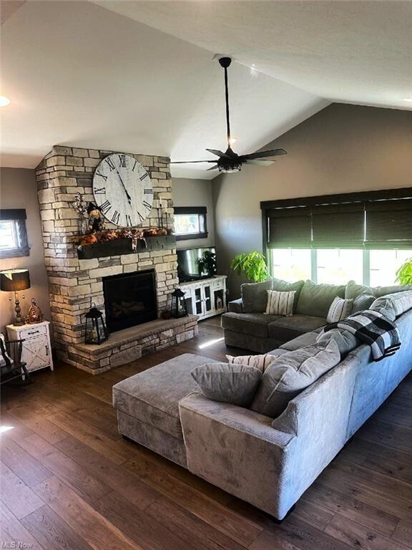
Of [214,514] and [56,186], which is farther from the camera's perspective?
[56,186]

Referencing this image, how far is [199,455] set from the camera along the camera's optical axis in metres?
2.57

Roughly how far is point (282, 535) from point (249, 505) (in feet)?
0.95

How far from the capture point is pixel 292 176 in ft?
20.4

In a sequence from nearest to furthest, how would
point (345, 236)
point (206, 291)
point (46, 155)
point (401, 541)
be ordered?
point (401, 541)
point (46, 155)
point (345, 236)
point (206, 291)

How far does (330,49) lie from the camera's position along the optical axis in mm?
2527

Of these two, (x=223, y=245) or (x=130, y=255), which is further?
(x=223, y=245)

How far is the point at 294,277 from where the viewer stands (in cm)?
665

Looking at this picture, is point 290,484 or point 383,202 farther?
point 383,202

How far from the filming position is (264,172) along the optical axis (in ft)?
21.7

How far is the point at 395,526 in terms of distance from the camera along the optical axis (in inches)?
86.5

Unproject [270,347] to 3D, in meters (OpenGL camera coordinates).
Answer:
(0.86, -0.97, -4.94)

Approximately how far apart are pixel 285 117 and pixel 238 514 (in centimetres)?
523

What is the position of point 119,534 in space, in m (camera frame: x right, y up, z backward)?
(-0.53, -1.59, -2.26)

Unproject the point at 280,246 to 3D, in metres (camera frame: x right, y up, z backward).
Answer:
(1.35, 0.51, -6.66)

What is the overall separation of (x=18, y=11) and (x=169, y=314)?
4162 mm

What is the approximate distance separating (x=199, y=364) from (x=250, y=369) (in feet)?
3.43

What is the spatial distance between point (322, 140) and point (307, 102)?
67 centimetres

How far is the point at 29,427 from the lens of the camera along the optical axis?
3.55 m

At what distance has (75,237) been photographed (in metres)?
4.70

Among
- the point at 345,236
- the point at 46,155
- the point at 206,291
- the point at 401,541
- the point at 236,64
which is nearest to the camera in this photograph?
the point at 401,541

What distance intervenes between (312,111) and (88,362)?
16.2ft

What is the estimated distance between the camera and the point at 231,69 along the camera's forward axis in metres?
4.05
